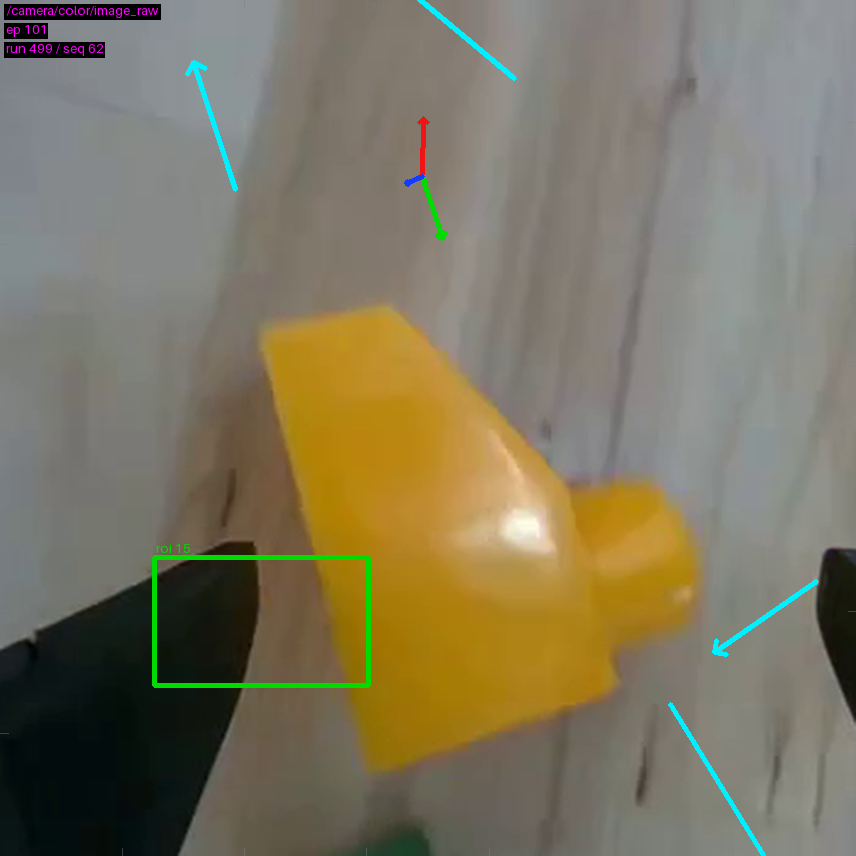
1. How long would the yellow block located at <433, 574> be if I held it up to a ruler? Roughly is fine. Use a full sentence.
The length of the yellow block located at <433, 574> is about 6 cm.
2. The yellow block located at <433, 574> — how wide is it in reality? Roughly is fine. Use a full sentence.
In reality, the yellow block located at <433, 574> is 4 cm wide.
